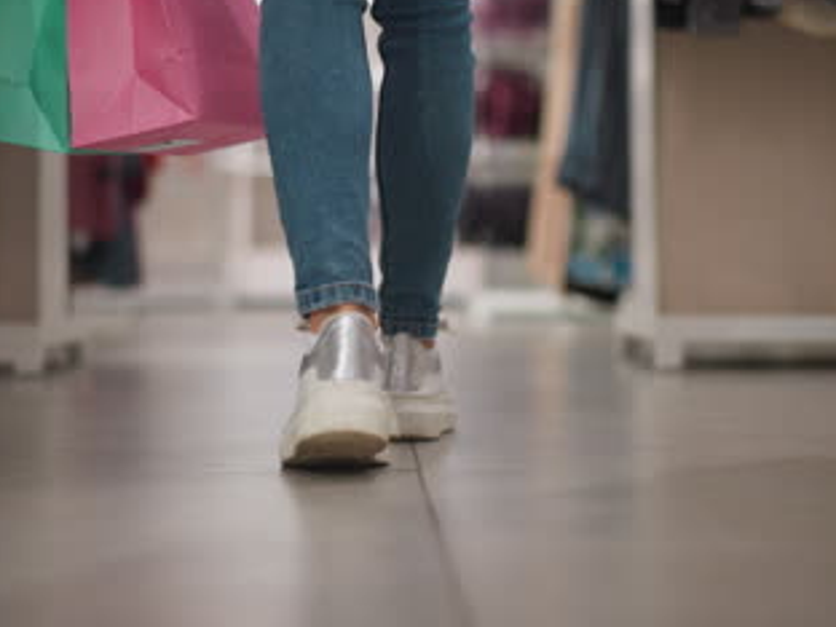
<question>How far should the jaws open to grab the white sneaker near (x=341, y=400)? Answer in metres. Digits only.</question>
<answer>0.08</answer>
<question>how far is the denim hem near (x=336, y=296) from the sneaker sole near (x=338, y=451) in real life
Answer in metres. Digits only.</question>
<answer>0.13</answer>
